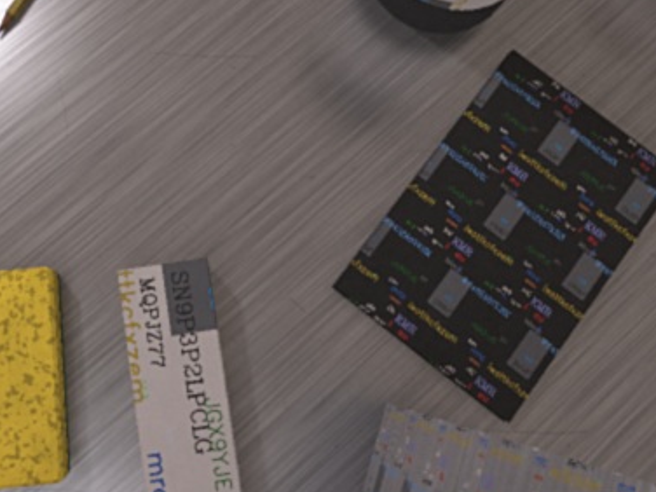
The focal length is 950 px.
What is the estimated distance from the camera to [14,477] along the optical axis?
0.466 m

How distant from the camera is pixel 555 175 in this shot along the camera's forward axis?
540 mm

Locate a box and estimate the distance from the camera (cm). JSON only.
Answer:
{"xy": [189, 459], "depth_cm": 47.1}

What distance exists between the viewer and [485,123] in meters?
0.538

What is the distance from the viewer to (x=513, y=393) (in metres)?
0.524

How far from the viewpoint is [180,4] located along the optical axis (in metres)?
0.531

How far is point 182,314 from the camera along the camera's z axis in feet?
1.566

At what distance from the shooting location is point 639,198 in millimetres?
545
